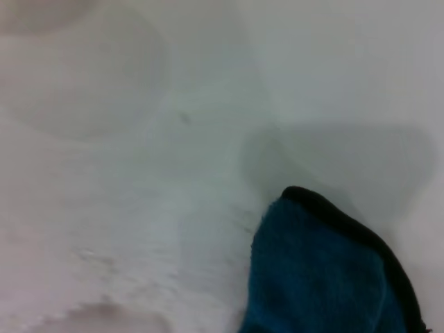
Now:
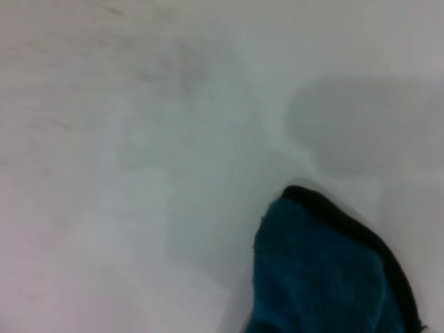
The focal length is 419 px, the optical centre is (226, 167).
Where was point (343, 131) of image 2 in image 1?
out of view
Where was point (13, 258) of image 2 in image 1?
out of view
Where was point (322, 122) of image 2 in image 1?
out of view
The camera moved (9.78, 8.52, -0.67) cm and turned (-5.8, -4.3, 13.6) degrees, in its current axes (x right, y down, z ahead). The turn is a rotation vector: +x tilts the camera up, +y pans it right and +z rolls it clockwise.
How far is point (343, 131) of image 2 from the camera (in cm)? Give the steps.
Same point in image 1: out of view, so can't triangulate
Estimated depth ~ 24.3 cm
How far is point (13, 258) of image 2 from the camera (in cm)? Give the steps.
Same point in image 1: out of view, so can't triangulate
Estimated depth ~ 22.1 cm
